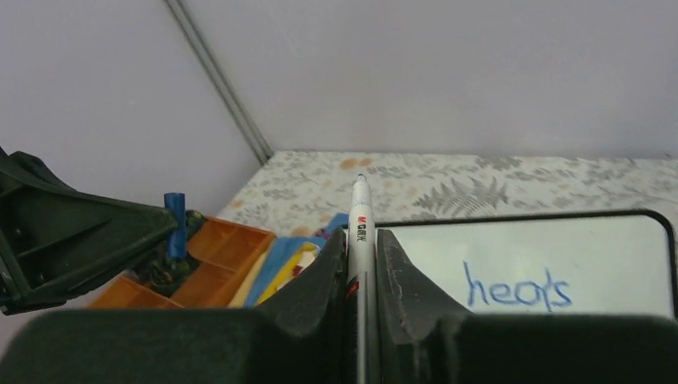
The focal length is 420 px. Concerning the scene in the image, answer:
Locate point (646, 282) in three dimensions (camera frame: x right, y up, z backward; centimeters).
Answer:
(23.4, -6.9, -30.5)

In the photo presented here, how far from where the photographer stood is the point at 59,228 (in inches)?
9.80

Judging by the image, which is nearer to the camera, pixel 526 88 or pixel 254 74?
pixel 526 88

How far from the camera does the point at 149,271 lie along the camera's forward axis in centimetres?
73.8

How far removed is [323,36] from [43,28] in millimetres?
445

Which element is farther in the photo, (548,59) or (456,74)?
(456,74)

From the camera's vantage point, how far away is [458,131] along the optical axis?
2.446 ft

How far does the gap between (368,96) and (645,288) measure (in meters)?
0.576

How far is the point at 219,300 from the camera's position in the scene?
0.643 metres

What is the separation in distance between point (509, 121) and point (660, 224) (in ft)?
1.350

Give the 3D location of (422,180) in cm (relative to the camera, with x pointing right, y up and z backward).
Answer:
(15.2, 2.0, -75.2)

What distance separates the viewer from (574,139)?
0.643 m

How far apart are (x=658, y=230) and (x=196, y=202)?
83.9 centimetres

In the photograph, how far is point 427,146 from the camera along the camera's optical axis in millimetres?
805

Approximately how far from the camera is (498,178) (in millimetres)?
685

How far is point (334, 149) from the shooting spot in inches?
37.33

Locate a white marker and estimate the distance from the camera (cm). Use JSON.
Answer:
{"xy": [360, 233], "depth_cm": 14.3}

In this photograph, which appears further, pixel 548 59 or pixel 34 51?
pixel 34 51
